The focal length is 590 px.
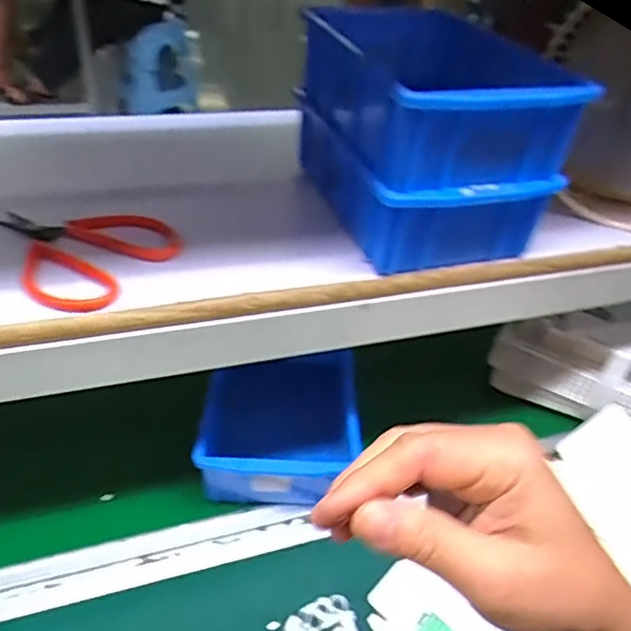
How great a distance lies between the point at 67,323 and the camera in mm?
341

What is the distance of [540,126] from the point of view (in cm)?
35.8

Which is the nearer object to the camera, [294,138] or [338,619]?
[338,619]

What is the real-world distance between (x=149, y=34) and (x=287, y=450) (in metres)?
2.50

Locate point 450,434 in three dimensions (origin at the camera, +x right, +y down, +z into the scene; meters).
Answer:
(0.053, 0.047, 0.233)

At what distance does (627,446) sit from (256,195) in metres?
0.42

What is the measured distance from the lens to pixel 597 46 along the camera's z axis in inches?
17.95

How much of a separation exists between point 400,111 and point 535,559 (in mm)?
237

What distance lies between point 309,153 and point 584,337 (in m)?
0.32

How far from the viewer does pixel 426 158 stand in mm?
339

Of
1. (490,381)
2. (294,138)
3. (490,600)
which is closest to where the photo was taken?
(490,600)

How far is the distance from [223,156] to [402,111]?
23.9 centimetres

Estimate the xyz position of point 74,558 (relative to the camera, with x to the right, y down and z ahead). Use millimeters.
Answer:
(-192, 193, 476)

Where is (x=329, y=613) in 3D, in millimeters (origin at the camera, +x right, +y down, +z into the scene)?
(10, 217, 433)

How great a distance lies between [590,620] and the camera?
219 millimetres

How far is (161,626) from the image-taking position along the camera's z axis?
42.7 cm

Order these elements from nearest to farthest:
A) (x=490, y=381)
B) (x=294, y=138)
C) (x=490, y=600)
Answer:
1. (x=490, y=600)
2. (x=294, y=138)
3. (x=490, y=381)

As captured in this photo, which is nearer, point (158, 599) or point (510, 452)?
point (510, 452)

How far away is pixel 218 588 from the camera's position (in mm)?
456

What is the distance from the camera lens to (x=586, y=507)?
1.975 feet

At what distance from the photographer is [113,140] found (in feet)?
1.77

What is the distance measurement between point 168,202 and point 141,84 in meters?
2.43

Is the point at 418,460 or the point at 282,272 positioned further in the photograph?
the point at 282,272
